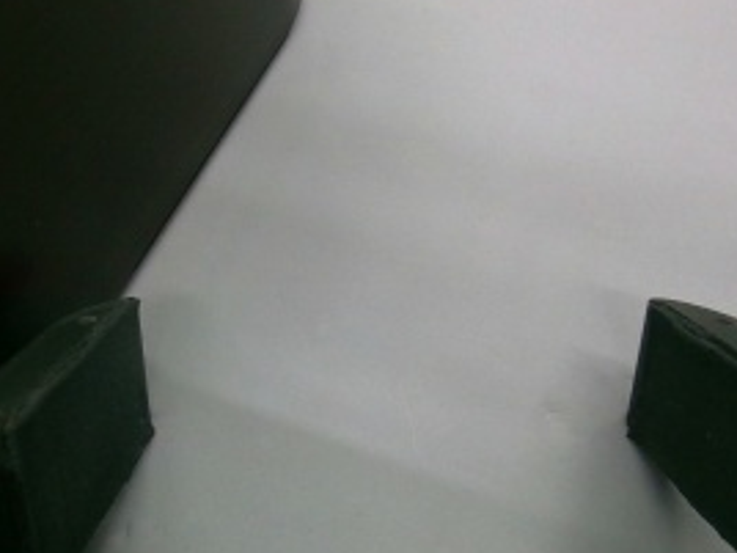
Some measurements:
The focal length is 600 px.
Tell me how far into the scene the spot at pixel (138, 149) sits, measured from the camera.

about 138 millimeters

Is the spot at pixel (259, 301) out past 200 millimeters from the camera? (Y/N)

N

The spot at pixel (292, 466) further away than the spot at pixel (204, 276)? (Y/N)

N

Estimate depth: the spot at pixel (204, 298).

about 149 millimeters

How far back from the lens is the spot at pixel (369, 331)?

about 144 millimeters

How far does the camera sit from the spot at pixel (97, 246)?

about 132 millimeters

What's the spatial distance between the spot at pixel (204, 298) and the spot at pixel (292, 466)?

about 48 millimeters

